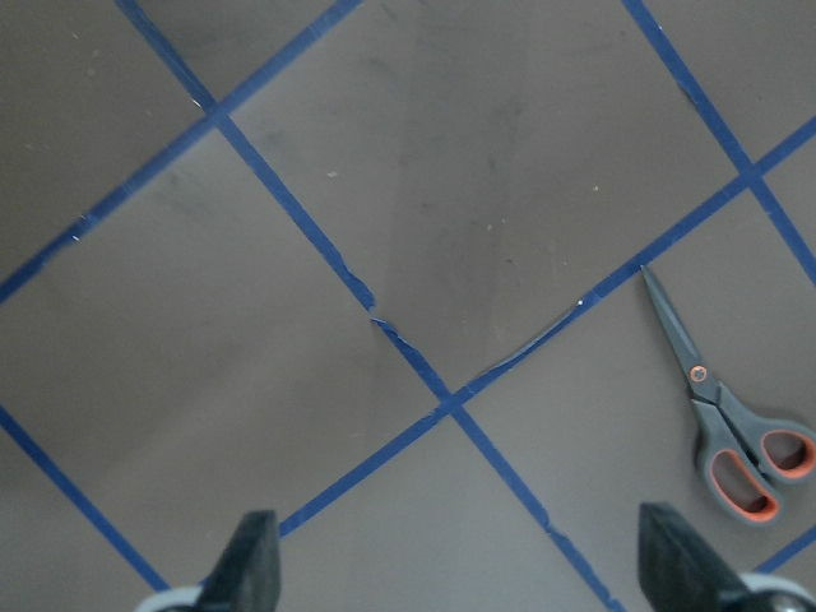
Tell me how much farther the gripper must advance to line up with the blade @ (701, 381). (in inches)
Around 9.1 inches
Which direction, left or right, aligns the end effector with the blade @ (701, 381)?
Right
